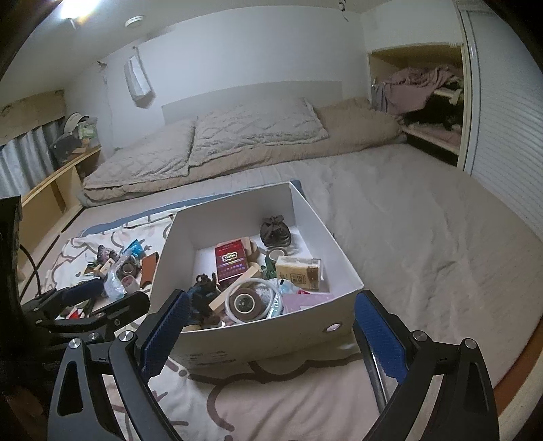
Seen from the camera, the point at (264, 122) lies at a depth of 959 mm.
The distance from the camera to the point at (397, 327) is 69 mm.
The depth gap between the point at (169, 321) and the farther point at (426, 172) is 649 mm.
